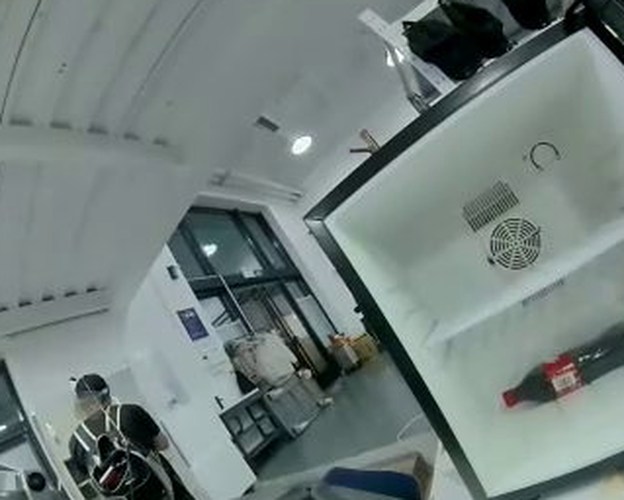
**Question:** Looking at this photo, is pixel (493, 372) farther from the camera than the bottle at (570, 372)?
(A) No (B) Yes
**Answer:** B

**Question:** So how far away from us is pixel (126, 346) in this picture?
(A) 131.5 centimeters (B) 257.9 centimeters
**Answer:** B

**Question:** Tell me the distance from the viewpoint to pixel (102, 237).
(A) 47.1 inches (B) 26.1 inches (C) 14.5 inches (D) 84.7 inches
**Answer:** D

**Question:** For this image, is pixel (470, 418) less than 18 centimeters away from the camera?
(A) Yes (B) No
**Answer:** B

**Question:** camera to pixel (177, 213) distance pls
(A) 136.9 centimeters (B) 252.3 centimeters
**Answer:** B

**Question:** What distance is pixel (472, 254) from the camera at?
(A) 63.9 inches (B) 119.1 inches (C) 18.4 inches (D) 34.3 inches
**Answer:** C

